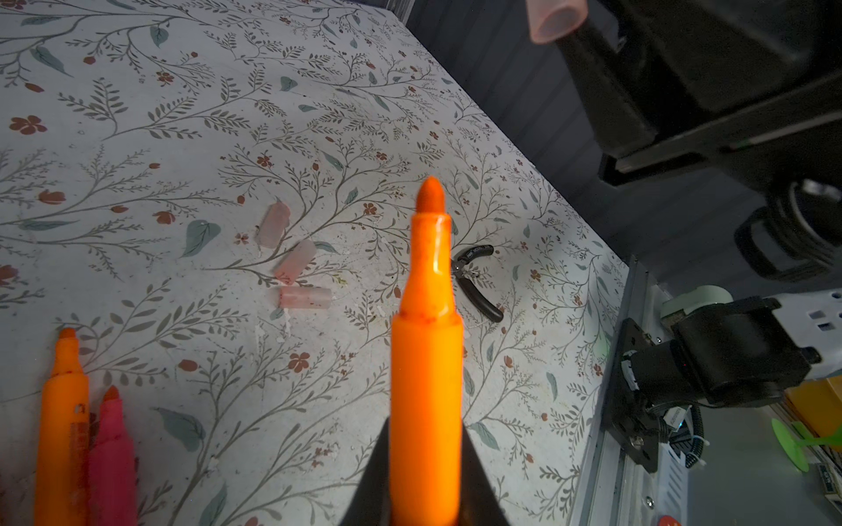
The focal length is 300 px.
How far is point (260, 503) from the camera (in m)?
0.159
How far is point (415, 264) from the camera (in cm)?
5.7
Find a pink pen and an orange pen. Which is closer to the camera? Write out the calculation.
Pink pen: at (109, 477), depth ≈ 13.1 cm
Orange pen: at (425, 421), depth ≈ 5.5 cm
Depths: 5.5 < 13.1
Closer: orange pen
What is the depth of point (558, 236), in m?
0.480
